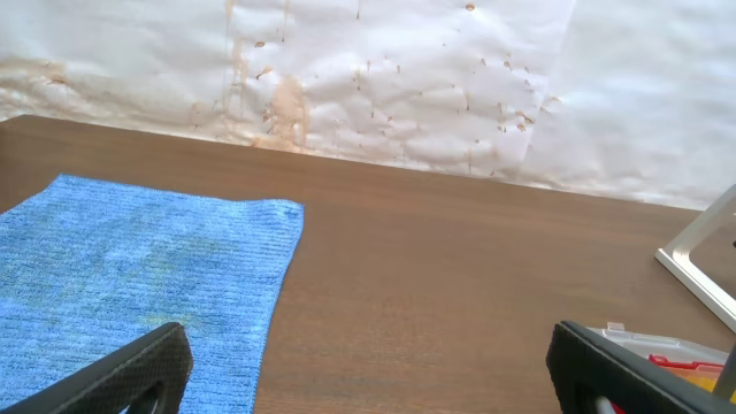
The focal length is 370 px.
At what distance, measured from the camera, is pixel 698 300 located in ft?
1.369

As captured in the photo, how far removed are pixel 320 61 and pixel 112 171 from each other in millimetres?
320

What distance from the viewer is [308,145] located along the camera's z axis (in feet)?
2.002

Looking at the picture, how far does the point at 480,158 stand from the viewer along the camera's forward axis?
2.006 ft

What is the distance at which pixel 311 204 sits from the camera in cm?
47.8

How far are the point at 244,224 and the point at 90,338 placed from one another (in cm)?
17.7

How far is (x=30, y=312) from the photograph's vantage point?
0.279 m

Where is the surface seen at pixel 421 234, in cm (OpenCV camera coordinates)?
(7.5, 3.1, 45.7)

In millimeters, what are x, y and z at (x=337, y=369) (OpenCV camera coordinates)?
(-17, 121, 279)

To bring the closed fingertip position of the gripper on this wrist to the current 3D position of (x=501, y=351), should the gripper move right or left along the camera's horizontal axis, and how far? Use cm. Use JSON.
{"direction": "right", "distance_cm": 12.1}

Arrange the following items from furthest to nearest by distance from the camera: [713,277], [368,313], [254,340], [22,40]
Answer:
[22,40] → [713,277] → [368,313] → [254,340]

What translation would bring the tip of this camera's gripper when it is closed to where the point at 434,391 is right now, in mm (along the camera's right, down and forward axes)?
(55, 100, 179)

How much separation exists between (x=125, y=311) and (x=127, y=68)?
43.1cm

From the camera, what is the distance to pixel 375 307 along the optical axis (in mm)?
340

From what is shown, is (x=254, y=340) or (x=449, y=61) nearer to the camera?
(x=254, y=340)

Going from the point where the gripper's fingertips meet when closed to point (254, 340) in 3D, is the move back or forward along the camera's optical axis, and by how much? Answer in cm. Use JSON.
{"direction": "forward", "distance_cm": 19.0}

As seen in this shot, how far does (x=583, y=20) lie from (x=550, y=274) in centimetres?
36.7

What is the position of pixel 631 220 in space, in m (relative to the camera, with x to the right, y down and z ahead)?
(0.422, 0.018, 0.573)

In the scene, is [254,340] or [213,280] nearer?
[254,340]

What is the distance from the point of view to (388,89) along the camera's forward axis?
1.858 feet

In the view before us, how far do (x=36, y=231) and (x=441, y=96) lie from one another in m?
0.522

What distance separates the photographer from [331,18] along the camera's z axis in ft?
1.726

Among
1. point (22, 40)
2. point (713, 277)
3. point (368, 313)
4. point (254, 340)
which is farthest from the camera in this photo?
point (22, 40)

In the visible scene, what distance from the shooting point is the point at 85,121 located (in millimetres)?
601

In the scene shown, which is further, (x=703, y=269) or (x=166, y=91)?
(x=166, y=91)

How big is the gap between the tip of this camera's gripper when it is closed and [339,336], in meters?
0.222

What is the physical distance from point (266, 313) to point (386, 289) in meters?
0.117
